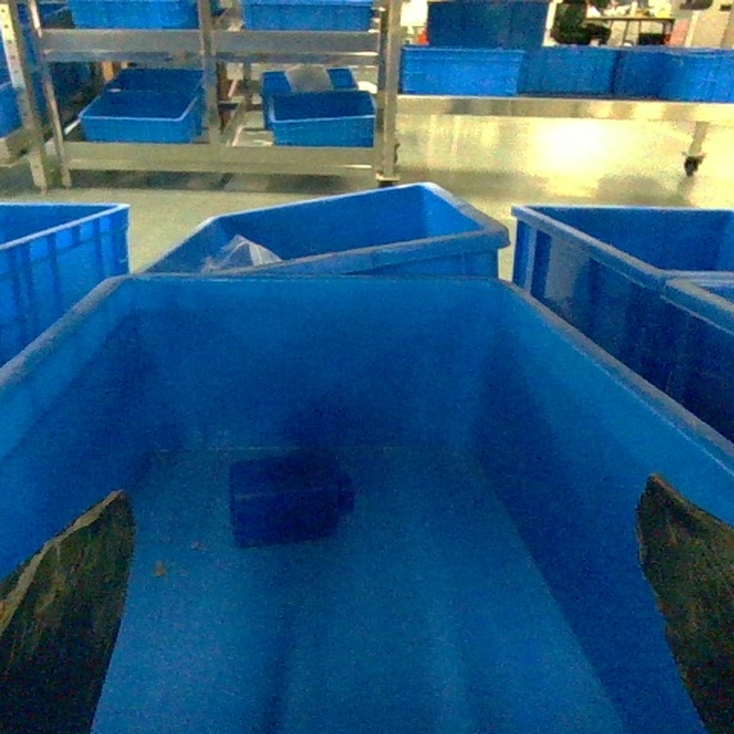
Find the distance between the blue bin at [477, 577] and the camera. Use inches. Return JSON.
=> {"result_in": 15.6}
In the gripper's frame of reference, is the blue bin at [477, 577] up or down from the jaws' axis, and how much? Use inches. Return JSON. Positive means up.
=> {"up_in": -9.5}
In which direction and by how much should the end effector translate sideways to align with the blue bin at [477, 577]? Use inches. Return JSON. Use signs: + is right.
=> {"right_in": 3.4}
